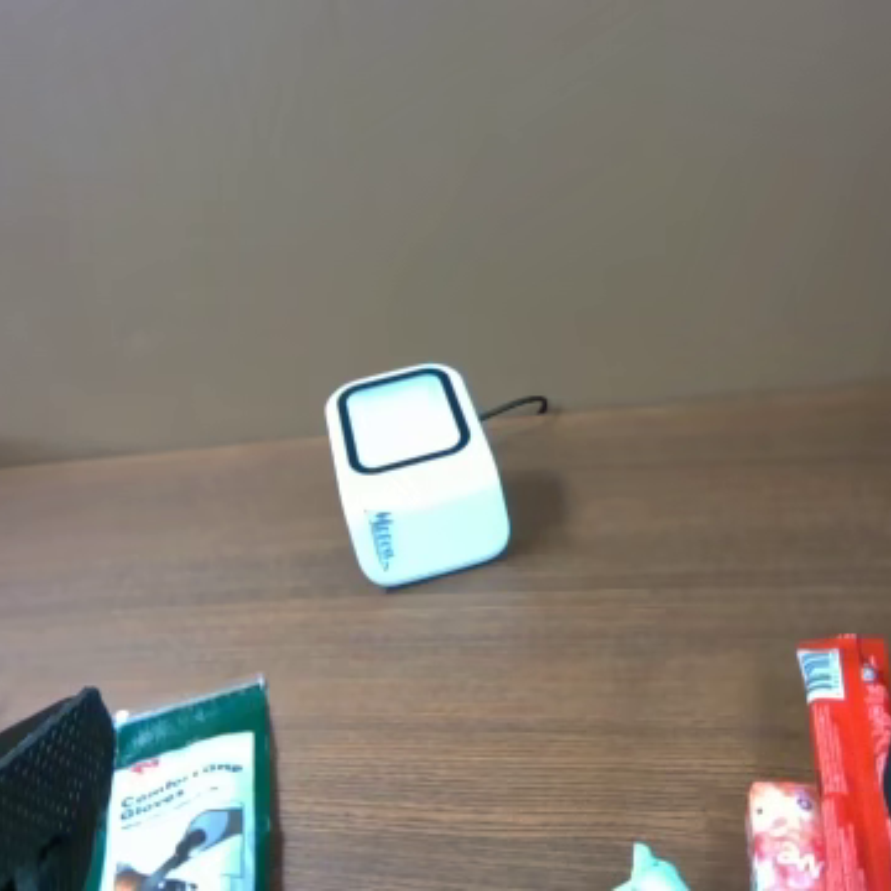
Would sliding the teal packet at (186,830) a little rightward in the image bring it nearer to the orange-red snack packet at (845,669)?
yes

Consider two claims. First: the white barcode scanner is farther from the lens than the orange-red snack packet at (845,669). Second: the orange-red snack packet at (845,669) is farther from the lens than the white barcode scanner. Which one is wrong, the second claim or the first claim?
the second claim

To bring the white barcode scanner horizontally closer to the teal packet at (186,830), is moving it rightward in the image the wrong way?
yes

Which side of the white barcode scanner, left or right, should a spoon go if it must sit between the white barcode scanner and the orange-red snack packet at (845,669) in the picture?
right

Using the usual image convention with the origin at the top-left corner, which has a smaller row index: the white barcode scanner or the orange-red snack packet at (845,669)?
the white barcode scanner

Advising a photographer using on-camera flash on two matching objects: which risks being underexposed, the orange-red snack packet at (845,669) or the white barcode scanner?
the white barcode scanner

